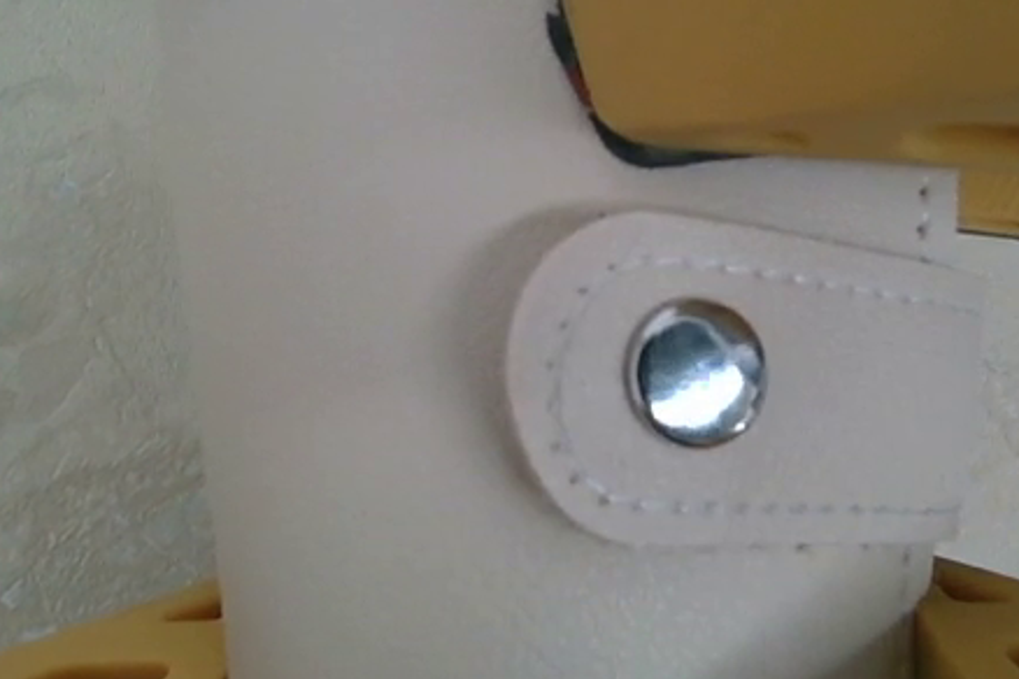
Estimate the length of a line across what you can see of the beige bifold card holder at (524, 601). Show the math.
True size ≈ 6.1 cm
Edges: (190, 300), (960, 273)
Apparent size = sqrt((960 - 190)^2 + (300 - 273)^2) = 770 px
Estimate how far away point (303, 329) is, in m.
0.066
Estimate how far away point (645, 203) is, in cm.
6.5
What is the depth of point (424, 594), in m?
0.066
